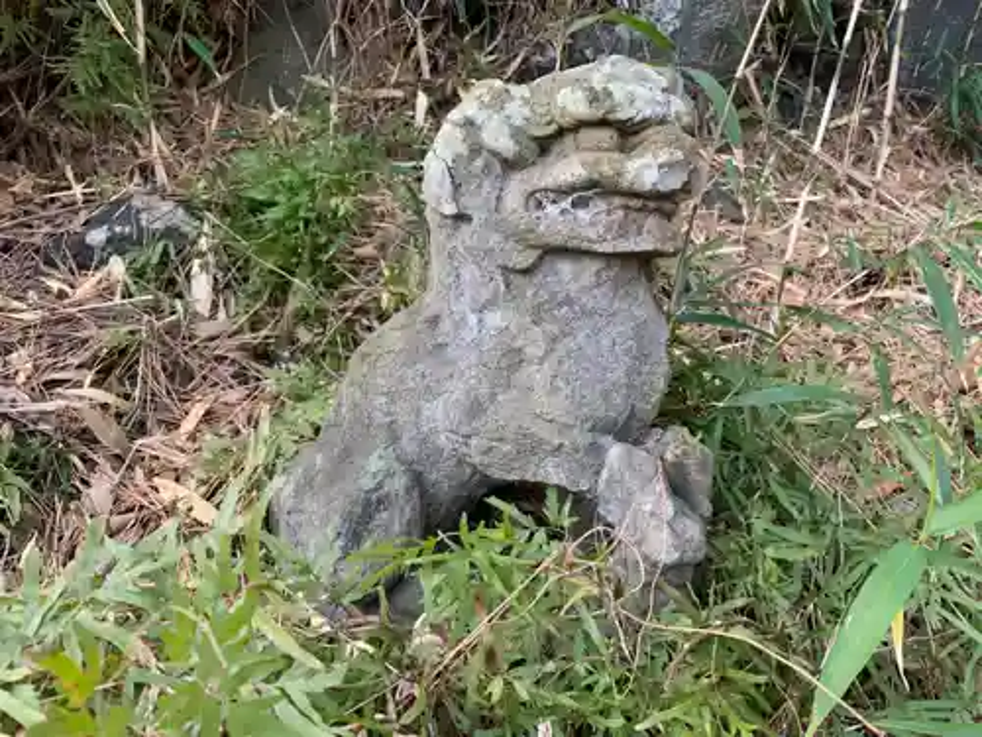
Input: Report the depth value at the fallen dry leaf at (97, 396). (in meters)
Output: 1.809 meters
